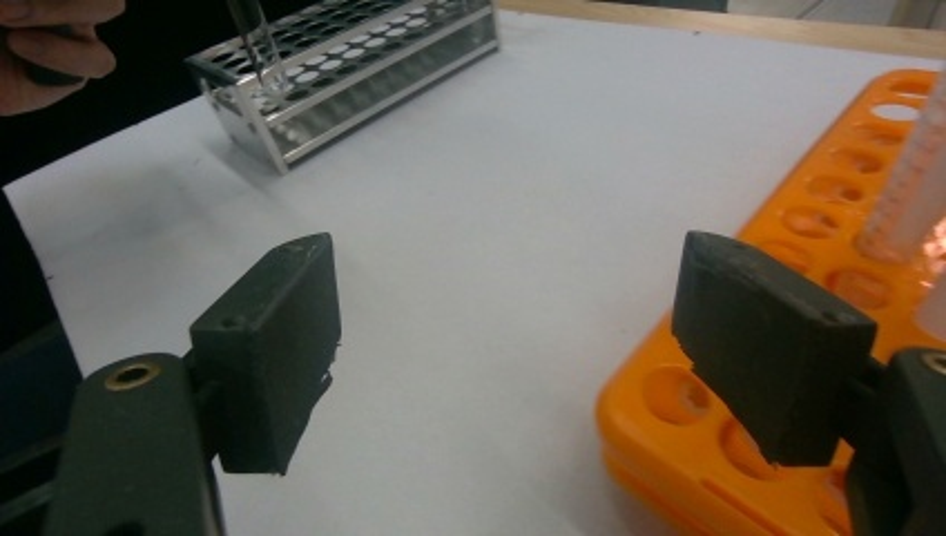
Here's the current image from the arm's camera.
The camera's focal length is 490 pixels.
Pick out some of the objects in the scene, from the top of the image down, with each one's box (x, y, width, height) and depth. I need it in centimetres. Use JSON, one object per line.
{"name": "metal test tube rack", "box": [187, 0, 313, 174], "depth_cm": 37.5}
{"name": "clear plastic tube", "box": [857, 69, 89, 195], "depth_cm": 13.7}

